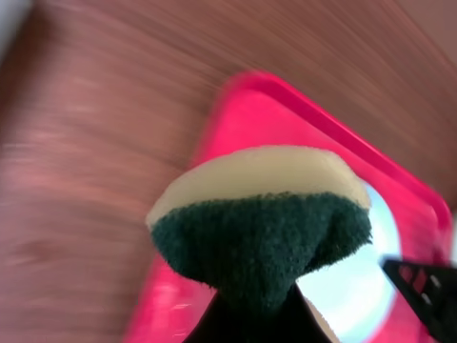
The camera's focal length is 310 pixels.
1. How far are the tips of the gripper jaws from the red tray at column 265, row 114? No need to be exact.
22 centimetres
